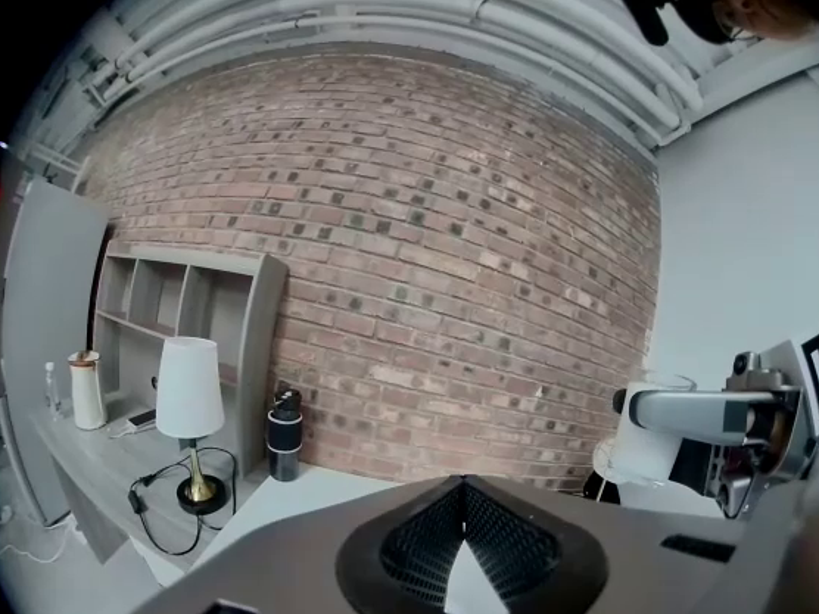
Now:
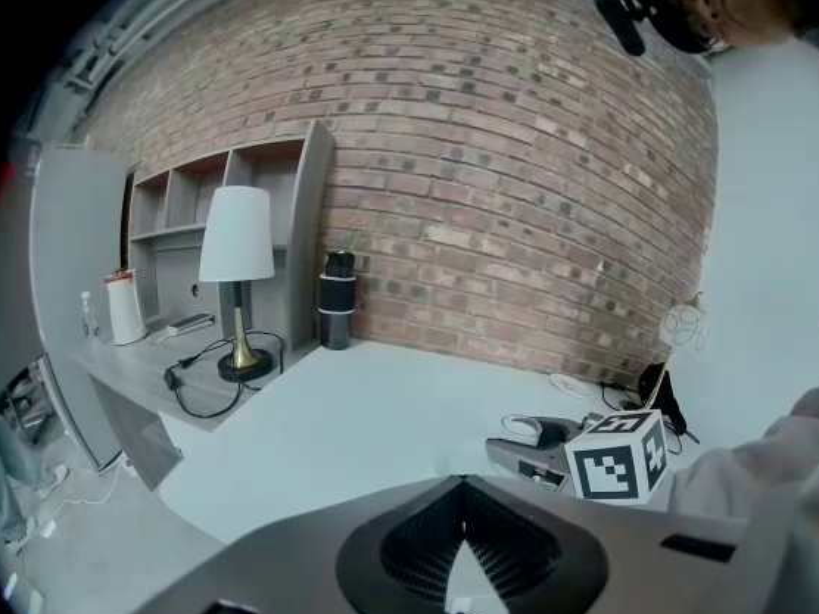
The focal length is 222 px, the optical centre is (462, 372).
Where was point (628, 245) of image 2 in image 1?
[566, 367]
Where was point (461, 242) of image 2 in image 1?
[404, 381]
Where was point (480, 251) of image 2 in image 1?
[422, 389]
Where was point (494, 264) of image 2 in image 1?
[435, 401]
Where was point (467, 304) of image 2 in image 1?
[411, 437]
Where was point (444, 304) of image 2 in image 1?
[388, 437]
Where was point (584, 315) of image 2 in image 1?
[525, 438]
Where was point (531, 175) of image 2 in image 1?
[471, 314]
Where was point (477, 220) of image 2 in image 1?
[420, 360]
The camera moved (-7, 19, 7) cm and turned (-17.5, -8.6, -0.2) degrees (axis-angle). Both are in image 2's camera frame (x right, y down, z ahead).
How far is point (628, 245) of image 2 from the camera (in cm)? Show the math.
Same point in image 1: (566, 367)
Lens distortion: too large to triangulate
Depth ≈ 57.2 cm
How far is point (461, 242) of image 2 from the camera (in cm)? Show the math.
Same point in image 1: (404, 381)
Lens distortion: too large to triangulate
Depth ≈ 56.0 cm
